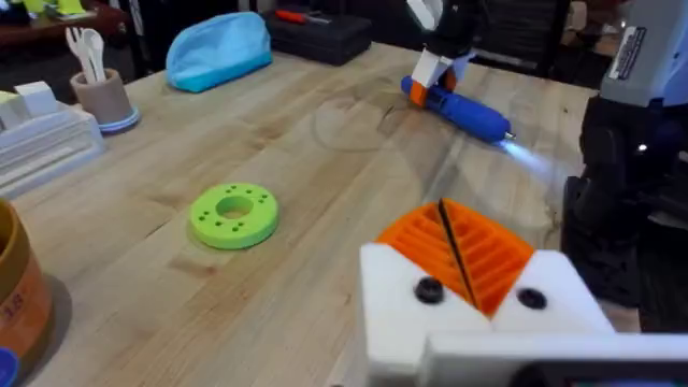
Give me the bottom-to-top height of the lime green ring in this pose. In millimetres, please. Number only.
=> 21
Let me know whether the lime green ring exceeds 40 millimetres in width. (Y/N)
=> Y
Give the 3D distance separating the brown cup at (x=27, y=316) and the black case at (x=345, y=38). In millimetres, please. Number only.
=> 692
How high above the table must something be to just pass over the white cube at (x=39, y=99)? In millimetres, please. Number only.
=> 82
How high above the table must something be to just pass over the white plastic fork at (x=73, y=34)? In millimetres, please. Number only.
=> 116
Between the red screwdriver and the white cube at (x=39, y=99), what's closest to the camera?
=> white cube
